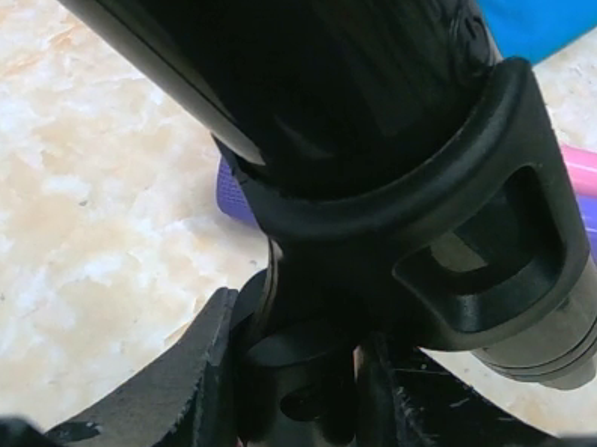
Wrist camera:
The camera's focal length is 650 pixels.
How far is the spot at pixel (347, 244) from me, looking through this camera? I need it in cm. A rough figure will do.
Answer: 9
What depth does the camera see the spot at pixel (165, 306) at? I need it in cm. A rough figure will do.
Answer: 30
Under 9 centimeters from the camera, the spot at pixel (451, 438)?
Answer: Yes
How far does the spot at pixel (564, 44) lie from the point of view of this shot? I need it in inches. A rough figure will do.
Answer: 18
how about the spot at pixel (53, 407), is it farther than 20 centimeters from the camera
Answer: Yes
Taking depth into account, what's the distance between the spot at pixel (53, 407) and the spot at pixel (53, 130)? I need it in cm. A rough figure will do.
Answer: 17
